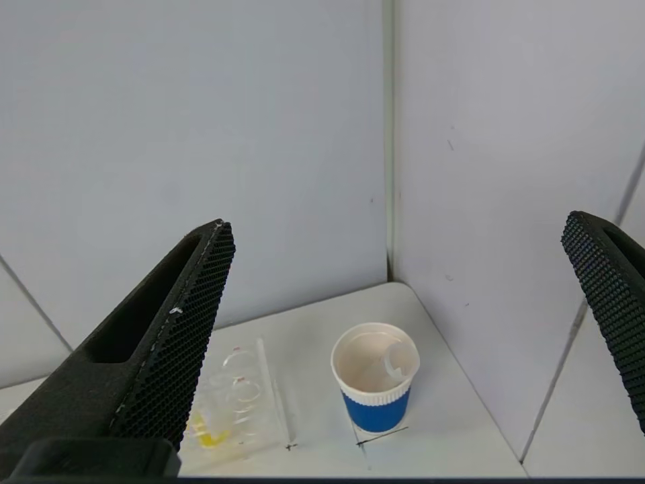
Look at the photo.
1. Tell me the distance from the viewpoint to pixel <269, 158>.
18.1 inches
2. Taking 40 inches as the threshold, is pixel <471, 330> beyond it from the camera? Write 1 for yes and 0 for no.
0
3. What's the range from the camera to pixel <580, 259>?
4.4 inches
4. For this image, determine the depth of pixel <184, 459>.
16.6 inches
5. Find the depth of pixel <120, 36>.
14.4 inches
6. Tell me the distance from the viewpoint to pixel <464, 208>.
14.5 inches
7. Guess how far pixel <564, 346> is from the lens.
11.0 inches
